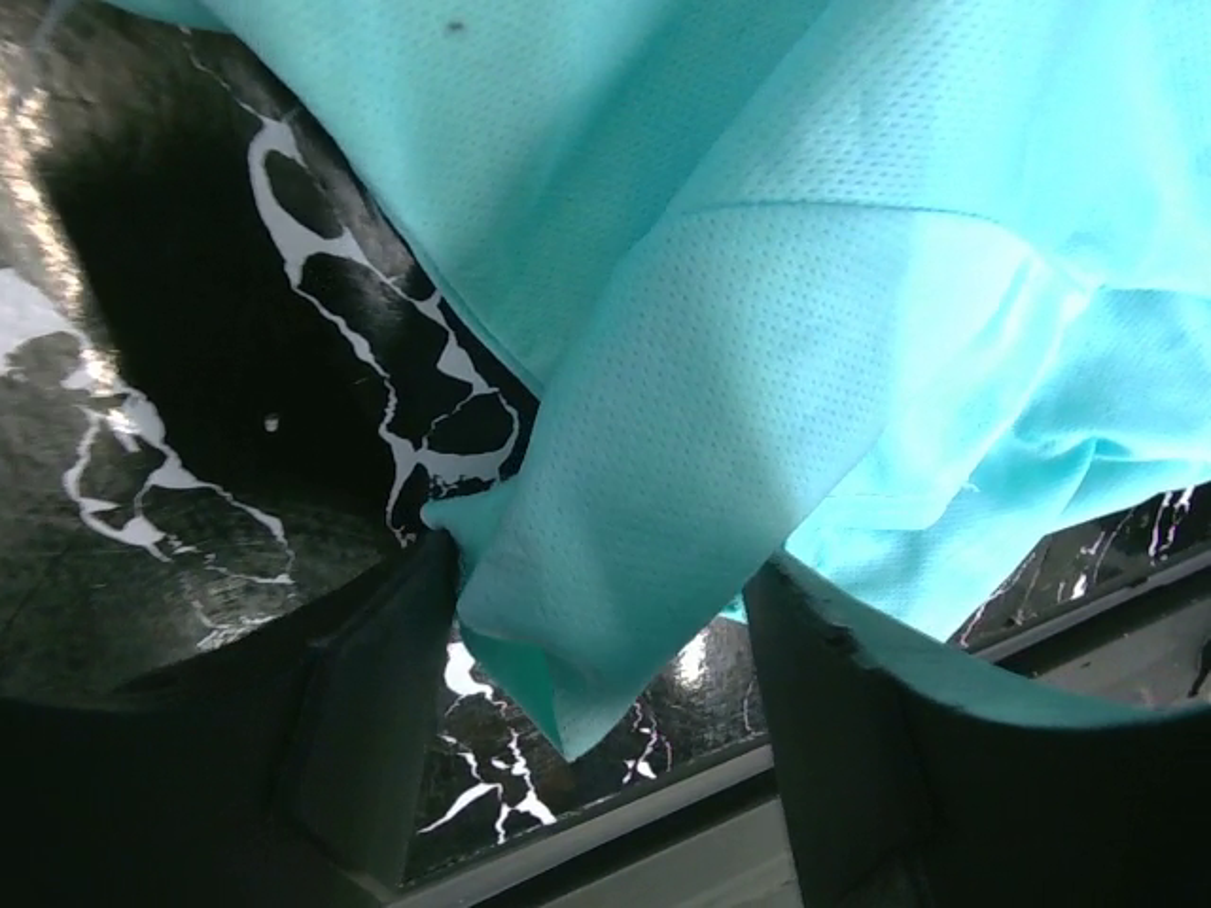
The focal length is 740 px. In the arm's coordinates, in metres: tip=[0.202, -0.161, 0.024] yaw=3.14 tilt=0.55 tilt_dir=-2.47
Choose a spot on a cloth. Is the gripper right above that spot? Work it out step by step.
Cloth: pixel (842, 275)
Spot straight below the gripper: (567, 514)
Error right in the picture ≈ 0.020 m
Error up in the picture ≈ 0.065 m
Picture right, in the arm's axes = (cos(yaw), sin(yaw)) = (cos(3.14), sin(3.14)) = (-1.000, 0.002)
Picture up, in the arm's axes = (-sin(yaw), cos(yaw)) = (-0.002, -1.000)
Move = error right × picture right + error up × picture up = 0.020 × (-1.000, 0.002) + 0.065 × (-0.002, -1.000) = (-0.020, -0.065) m
New position = tip + move = (0.202, -0.161) + (-0.020, -0.065) = (0.182, -0.226) m
Distance to move = √((-0.020)² + (-0.065)²) = 0.068 m
Lined up (within 0.02 m)? 0.068 ≥ 0.02, so no
